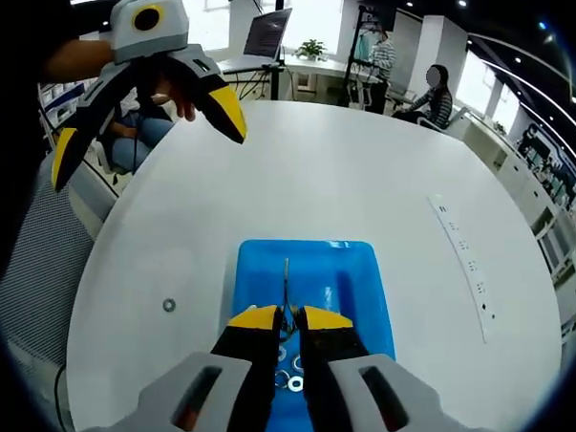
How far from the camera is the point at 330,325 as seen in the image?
3.22 inches

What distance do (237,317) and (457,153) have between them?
2.739ft

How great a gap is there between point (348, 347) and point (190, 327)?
16.5 centimetres

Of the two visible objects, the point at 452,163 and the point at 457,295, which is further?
the point at 452,163

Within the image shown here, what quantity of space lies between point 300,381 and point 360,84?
2305 mm

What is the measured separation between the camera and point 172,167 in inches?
12.82

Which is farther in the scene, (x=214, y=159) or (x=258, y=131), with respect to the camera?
(x=258, y=131)

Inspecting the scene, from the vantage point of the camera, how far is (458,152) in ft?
1.771

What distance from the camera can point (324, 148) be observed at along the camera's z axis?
0.395m

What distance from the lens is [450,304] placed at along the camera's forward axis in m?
0.183

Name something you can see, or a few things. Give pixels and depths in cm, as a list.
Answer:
- broad white worktop [367, 165]: 36.9 cm
- long white socket strip [462, 260]: 22.7 cm
- shallow rectangular blue plastic container [352, 270]: 19.8 cm

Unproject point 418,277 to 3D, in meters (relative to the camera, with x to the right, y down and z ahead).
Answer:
(0.169, 0.080, 0.212)

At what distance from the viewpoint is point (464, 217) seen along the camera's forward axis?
0.975ft

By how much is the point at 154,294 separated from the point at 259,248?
138mm

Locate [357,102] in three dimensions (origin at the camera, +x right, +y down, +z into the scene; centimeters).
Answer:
(77.7, -127.3, 191.0)

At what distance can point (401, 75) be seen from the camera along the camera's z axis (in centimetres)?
274.8

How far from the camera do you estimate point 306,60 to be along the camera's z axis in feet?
6.843

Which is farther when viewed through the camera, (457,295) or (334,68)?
(334,68)
